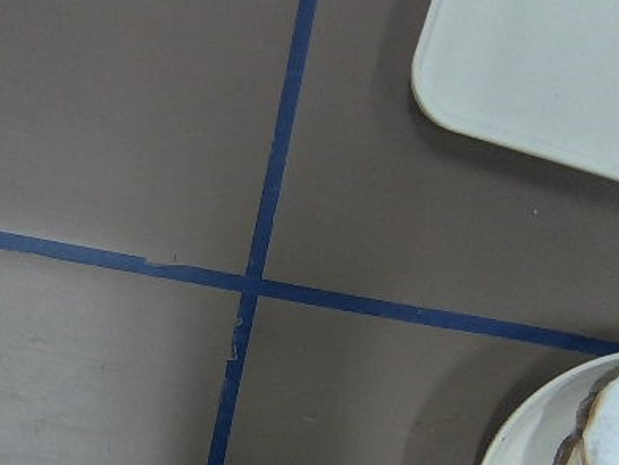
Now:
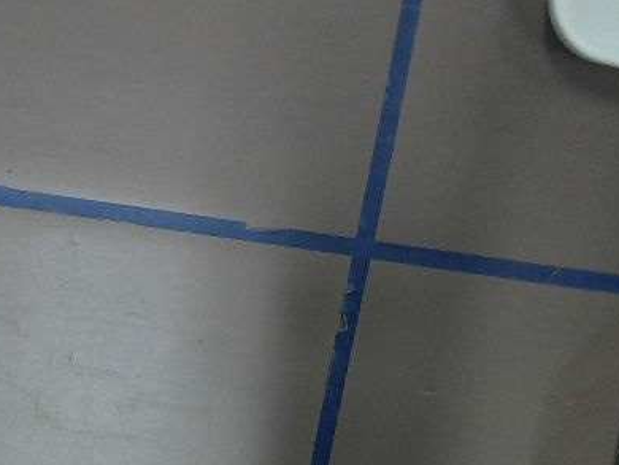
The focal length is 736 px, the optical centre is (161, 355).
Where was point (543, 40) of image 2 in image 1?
[407, 109]
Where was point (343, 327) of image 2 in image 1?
[233, 357]
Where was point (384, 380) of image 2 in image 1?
[270, 406]
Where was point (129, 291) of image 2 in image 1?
[35, 318]
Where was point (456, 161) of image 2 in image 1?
[333, 210]
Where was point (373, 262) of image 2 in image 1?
[261, 298]
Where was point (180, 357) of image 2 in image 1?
[82, 382]
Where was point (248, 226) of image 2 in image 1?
[147, 261]
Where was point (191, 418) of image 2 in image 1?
[92, 440]
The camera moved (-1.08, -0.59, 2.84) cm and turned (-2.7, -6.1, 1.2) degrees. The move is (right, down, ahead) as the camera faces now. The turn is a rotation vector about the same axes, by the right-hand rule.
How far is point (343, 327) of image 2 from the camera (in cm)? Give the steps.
Same point in image 1: (233, 357)
Lens distortion: small
Without the rotation = (233, 357) rotated by (2.7, 6.1, -1.2) degrees = (313, 320)
Parallax in x = 313 - 343 = -30 px
Pixels from centre = 313 - 161 = 152 px
Depth = (focal length * move right - pixels from centre * move ahead) / parallax = (736 * (-1.08) - 152 * 2.84) / (-30) = (-794.88 - 431.68) / (-30) = -1226.56 / (-30) = 40.9 cm
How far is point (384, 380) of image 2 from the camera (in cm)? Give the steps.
Same point in image 1: (270, 406)
Lens distortion: small
Without the rotation = (270, 406) rotated by (2.7, 6.1, -1.2) degrees = (352, 369)
Parallax in x = 352 - 384 = -32 px
Pixels from centre = 352 - 161 = 191 px
Depth = (focal length * move right - pixels from centre * move ahead) / parallax = (736 * (-1.08) - 191 * 2.84) / (-32) = (-794.88 - 542.44) / (-32) = -1337.32 / (-32) = 41.8 cm
